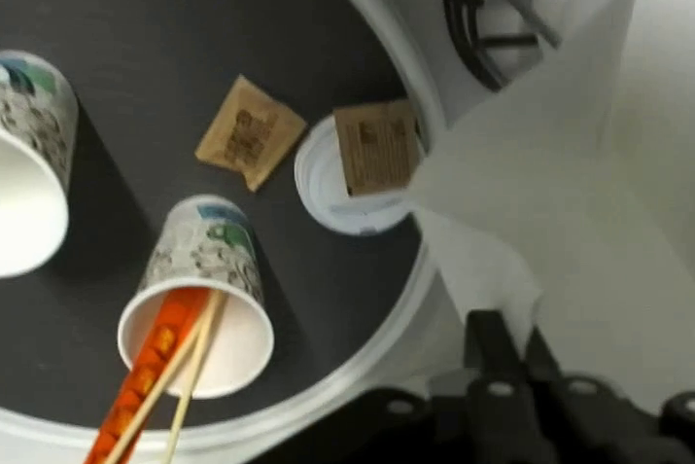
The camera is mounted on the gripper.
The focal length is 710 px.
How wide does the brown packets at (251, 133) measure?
Roughly 5.1 cm.
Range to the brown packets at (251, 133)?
Depth: 45.8 cm.
